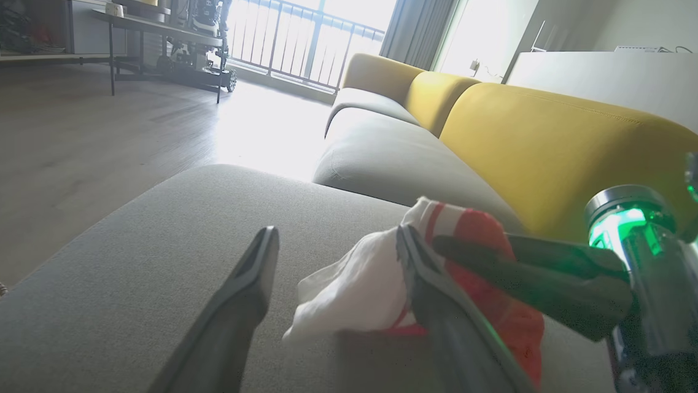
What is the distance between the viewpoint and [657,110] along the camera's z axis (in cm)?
85.3

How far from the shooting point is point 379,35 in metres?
3.126

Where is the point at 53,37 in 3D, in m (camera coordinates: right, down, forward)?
(-1.781, -0.960, 1.602)

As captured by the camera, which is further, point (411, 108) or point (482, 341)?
point (411, 108)

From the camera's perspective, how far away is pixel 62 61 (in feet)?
6.427

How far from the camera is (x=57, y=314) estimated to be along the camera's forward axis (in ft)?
0.709

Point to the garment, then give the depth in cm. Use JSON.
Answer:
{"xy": [366, 288], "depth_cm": 17.8}

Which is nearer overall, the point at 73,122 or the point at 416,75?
the point at 73,122

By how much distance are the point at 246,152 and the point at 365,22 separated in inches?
92.02

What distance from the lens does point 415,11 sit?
291.3 cm

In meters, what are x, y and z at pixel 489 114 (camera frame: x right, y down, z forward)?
(0.541, -0.318, 1.173)

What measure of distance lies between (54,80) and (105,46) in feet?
1.401

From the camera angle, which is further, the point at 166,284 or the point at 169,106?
the point at 169,106

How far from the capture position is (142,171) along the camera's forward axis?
1.081m

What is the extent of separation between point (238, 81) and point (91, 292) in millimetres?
3197

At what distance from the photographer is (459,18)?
2.586 m

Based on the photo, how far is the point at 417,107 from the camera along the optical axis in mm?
2051

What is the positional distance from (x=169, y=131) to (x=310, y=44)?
219.9 centimetres
